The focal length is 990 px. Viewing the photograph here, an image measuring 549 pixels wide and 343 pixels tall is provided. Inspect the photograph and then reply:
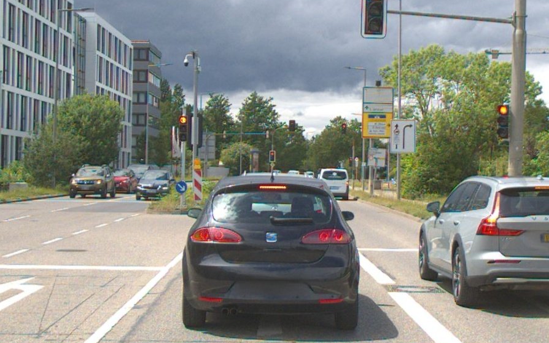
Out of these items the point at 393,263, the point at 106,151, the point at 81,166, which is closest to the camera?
the point at 393,263

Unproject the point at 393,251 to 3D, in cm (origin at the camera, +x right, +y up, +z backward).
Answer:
(243, -153, -2005)

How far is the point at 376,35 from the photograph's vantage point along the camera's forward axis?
2510 cm

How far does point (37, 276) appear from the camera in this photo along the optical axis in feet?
46.6

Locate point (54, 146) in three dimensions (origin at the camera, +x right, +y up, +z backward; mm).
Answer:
(-12100, 1304, -54970)

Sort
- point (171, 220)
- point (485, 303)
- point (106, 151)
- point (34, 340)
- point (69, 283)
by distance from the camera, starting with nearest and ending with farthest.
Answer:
point (34, 340), point (485, 303), point (69, 283), point (171, 220), point (106, 151)

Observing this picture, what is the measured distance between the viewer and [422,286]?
13.7 metres

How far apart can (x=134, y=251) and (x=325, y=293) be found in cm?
999

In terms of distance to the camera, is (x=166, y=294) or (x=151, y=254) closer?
(x=166, y=294)

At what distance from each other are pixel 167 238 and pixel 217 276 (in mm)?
13206

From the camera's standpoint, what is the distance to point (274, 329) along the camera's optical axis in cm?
958

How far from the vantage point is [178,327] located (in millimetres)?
9706

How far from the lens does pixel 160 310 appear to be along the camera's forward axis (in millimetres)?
10944

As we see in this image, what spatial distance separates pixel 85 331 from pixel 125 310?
51.3 inches

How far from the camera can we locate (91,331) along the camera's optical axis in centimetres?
940

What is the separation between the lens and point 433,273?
1427 centimetres

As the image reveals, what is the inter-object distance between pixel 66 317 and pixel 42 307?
0.80 meters

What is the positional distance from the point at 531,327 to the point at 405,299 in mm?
2233

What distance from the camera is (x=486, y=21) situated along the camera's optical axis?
25520mm

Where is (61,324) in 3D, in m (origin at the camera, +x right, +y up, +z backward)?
(-2.11, -1.44, -9.84)

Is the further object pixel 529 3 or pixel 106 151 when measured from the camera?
pixel 106 151

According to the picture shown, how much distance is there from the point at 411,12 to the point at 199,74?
18432 millimetres

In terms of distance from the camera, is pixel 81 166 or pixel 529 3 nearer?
pixel 529 3
